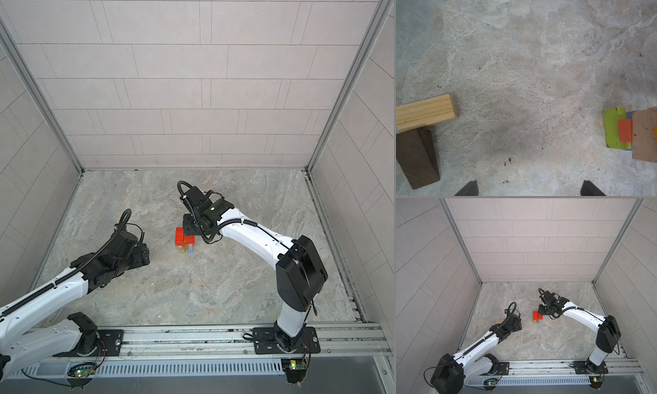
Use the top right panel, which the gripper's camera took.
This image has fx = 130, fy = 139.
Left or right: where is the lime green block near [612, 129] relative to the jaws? right
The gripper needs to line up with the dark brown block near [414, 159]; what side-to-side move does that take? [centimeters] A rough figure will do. left 13 cm
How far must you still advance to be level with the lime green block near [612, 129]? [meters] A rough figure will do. 0.10 m
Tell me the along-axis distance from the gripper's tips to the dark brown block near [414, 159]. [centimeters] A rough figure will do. 5 cm
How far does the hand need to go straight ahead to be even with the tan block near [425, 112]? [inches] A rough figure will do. 3 in
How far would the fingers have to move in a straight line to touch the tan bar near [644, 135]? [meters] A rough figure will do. 0.16 m
